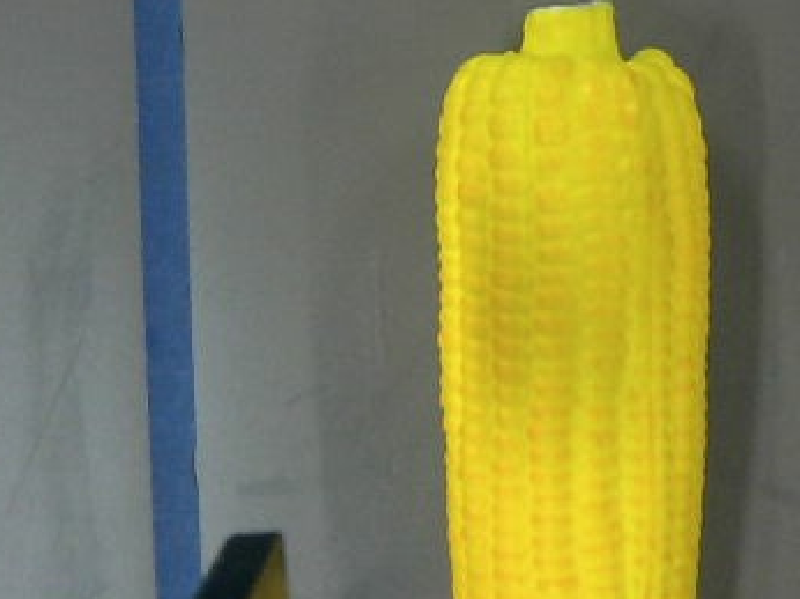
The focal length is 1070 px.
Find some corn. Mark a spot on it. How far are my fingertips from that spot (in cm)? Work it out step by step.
Where the fingertips would meet: at (607, 552), depth ~ 16.0 cm
Corn: at (572, 160), depth ~ 18.4 cm
Ahead = object depth - fingertip depth = 18.4 - 16.0 = 2.4 cm
Right of the fingertips ~ -0.4 cm
Down from the fingertips ~ -5.9 cm
Distance = sqrt(ahead**2 + right**2 + down**2) = sqrt(2.4**2 + (-0.4)**2 + (-5.9)**2) = 6.4 cm
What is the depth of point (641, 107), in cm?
18.8
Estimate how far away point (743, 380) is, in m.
0.231
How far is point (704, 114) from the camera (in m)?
0.228
